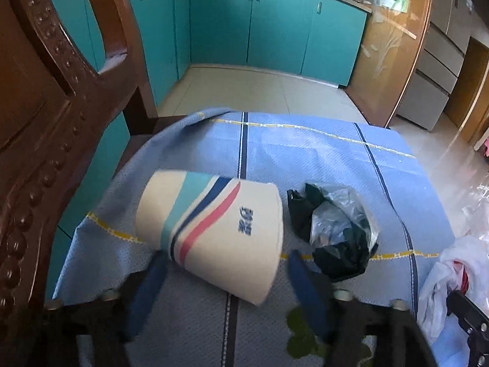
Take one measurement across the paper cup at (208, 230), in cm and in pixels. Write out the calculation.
Real span ≈ 6.3 cm
Edges: (201, 278), (217, 175)
Apparent span = √((217 − 201)² + (278 − 175)²) = 104 px
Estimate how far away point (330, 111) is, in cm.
114.3
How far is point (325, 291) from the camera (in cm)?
7.6
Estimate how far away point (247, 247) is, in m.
0.107
